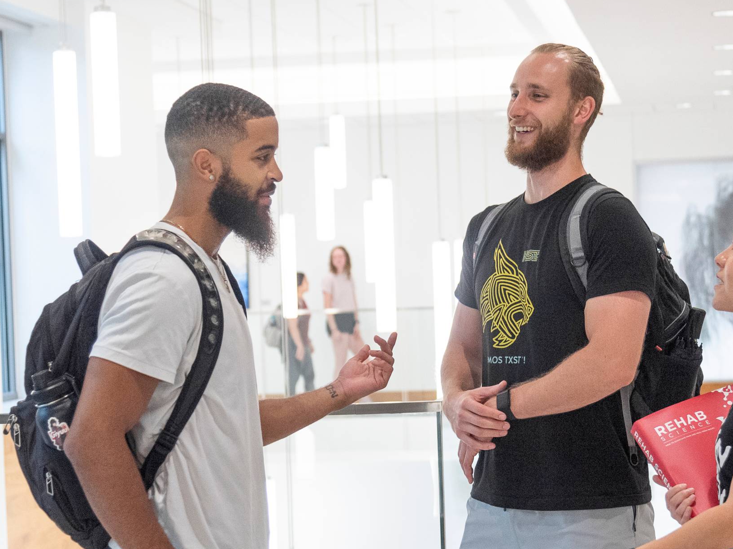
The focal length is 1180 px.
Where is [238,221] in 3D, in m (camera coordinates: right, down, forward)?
(-0.20, -0.08, 1.82)

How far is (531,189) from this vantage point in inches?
85.9

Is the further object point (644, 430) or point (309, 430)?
point (309, 430)

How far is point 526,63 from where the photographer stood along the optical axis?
7.10ft

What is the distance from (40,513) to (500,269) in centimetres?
298

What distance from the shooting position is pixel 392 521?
282cm

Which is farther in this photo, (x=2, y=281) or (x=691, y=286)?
(x=691, y=286)

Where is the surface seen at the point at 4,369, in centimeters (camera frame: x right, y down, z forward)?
(-249, 66, 826)

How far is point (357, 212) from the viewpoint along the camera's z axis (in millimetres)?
15203

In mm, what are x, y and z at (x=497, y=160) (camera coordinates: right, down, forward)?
(1671, -1450, 14974)

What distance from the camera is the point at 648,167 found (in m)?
14.5

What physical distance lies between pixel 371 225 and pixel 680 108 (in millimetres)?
7177

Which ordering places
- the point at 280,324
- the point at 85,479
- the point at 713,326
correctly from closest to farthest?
the point at 85,479
the point at 280,324
the point at 713,326

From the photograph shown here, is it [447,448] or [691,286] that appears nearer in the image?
[447,448]

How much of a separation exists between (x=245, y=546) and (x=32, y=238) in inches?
268

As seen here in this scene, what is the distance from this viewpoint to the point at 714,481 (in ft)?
6.01

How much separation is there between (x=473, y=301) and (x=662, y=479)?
0.59 m

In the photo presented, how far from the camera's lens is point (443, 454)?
259 centimetres

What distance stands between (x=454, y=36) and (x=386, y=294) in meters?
4.50

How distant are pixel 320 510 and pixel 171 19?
7466mm

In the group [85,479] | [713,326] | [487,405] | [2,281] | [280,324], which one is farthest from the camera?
[713,326]

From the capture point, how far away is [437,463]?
2.52m

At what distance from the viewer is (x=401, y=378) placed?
10.3 metres
